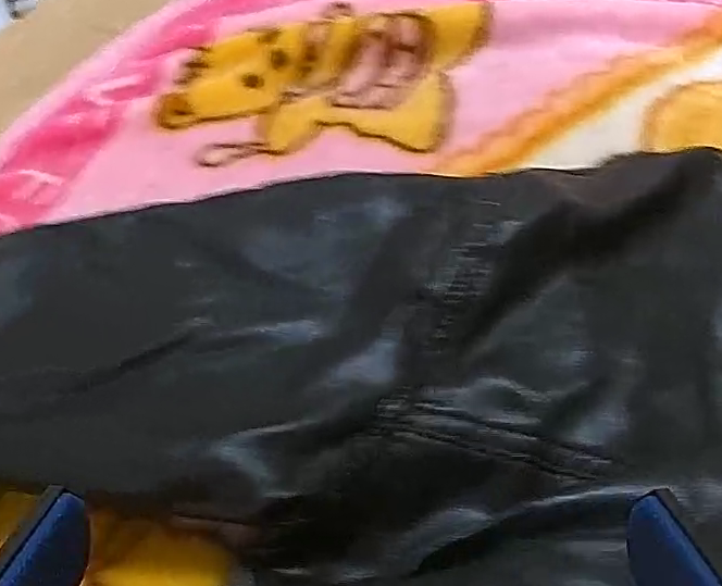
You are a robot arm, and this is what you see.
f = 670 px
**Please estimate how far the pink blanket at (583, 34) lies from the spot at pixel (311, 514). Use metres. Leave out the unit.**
0.368

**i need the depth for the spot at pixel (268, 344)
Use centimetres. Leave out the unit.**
23.3

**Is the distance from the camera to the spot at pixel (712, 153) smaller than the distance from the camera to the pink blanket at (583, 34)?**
yes

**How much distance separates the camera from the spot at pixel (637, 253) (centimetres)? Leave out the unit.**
24.1

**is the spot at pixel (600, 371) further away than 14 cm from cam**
yes

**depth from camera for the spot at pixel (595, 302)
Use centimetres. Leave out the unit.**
23.0

